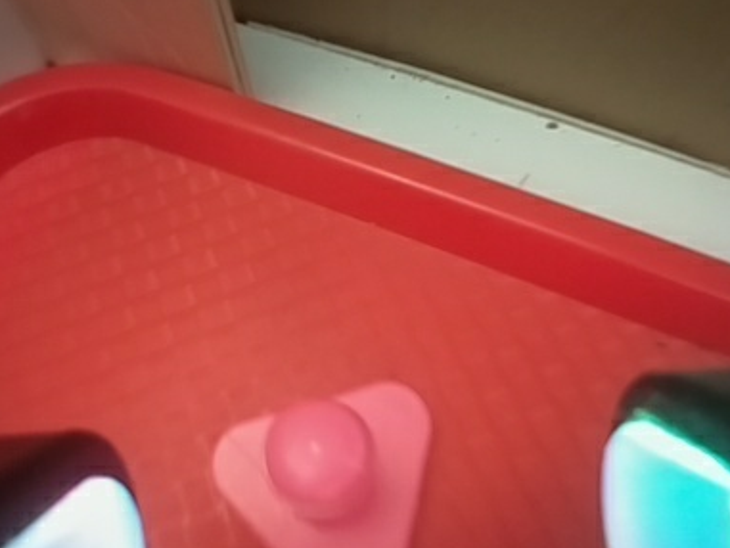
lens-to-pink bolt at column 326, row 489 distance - 10 centimeters.
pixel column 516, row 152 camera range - 19 centimeters.
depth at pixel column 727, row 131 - 18 centimeters.
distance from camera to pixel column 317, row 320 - 17 centimeters.
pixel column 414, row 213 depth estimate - 17 centimeters.
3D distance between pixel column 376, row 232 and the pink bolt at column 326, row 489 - 9 centimeters.
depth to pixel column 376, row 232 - 18 centimeters.
